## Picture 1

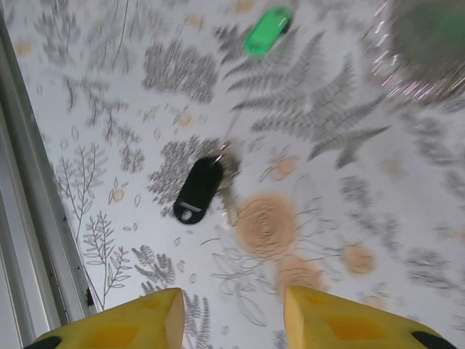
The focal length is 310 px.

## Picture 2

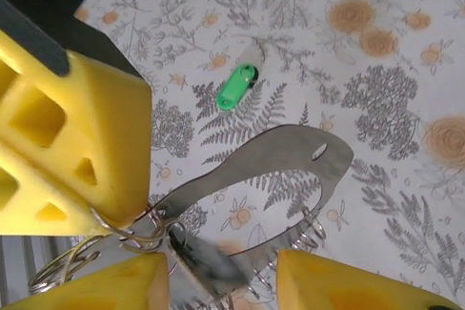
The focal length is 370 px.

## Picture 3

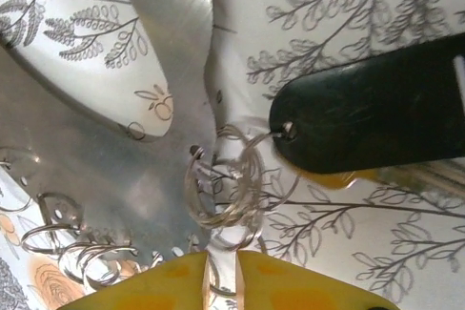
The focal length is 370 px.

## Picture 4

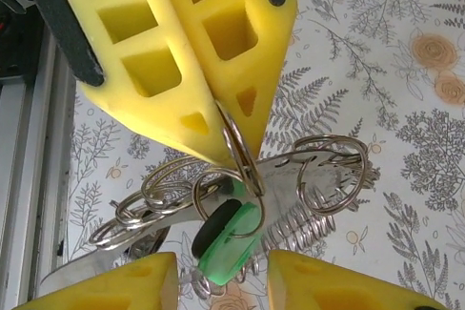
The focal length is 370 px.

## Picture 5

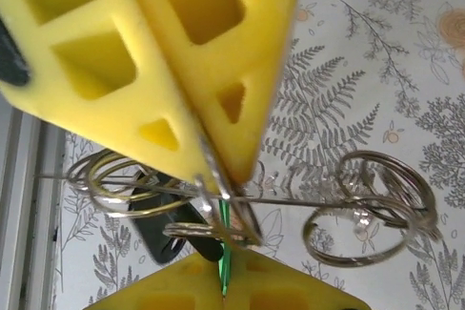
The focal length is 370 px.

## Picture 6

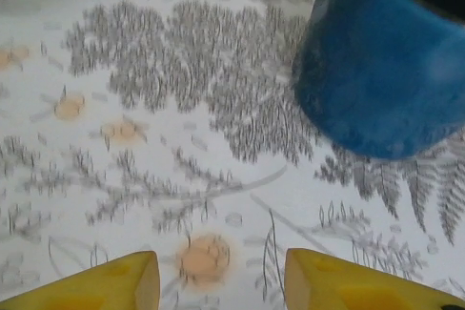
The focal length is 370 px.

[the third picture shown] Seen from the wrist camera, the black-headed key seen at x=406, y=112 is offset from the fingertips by 3.5 centimetres right.
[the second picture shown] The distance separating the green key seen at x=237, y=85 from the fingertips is 25.7 centimetres.
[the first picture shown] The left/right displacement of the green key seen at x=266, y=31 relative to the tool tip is 2.9 centimetres right.
